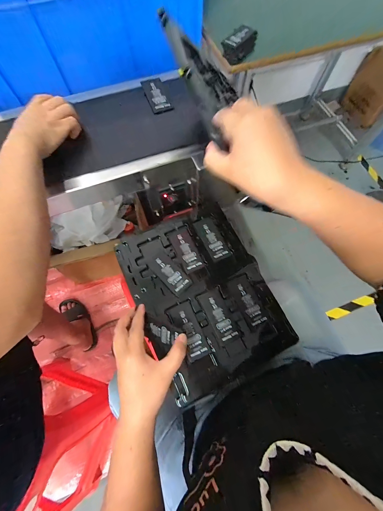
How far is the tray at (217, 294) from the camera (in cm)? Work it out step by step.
Endpoints: (158, 223), (238, 378)
True size ≈ 33.7 cm
Apparent size = √((238 - 158)² + (378 - 223)²) = 174 px
Focal length ≈ 220 px
Distance from the camera = focal length × true size / apparent size = 220 × 33.7 / 174 = 42.6 cm
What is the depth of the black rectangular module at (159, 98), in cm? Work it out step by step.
Endpoints: (148, 79), (164, 112)
True size ≈ 7.6 cm
Apparent size = √((164 - 148)² + (112 - 79)²) = 37 px
Distance from the camera = focal length × true size / apparent size = 220 × 7.6 / 37 = 45.2 cm
